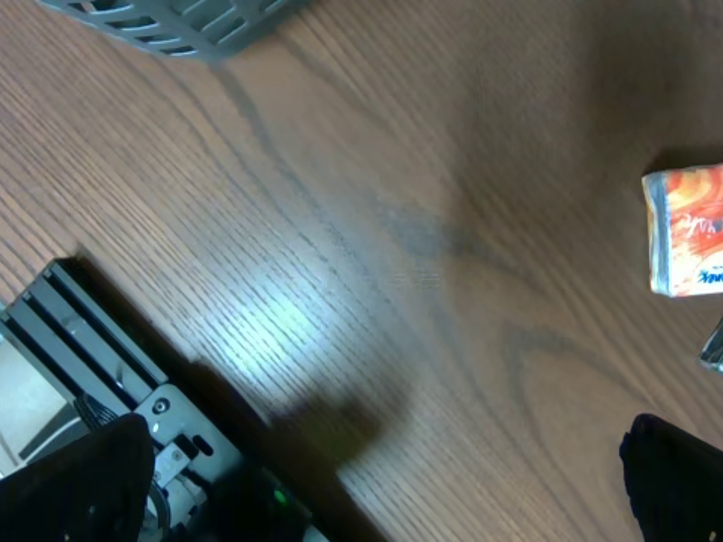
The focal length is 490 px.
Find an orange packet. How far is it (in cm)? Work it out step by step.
Position in the image: (699, 196)
Edges: (696, 169), (706, 292)
Apparent size = sqrt((706 - 696)**2 + (292 - 169)**2) = 123 px
Real size ~ 7.0 cm
Depth = focal length * real size / apparent size = 490 * 7.0 / 123 = 27.9 cm
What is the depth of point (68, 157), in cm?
31.7
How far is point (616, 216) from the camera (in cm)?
30.5
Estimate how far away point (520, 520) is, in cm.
32.1
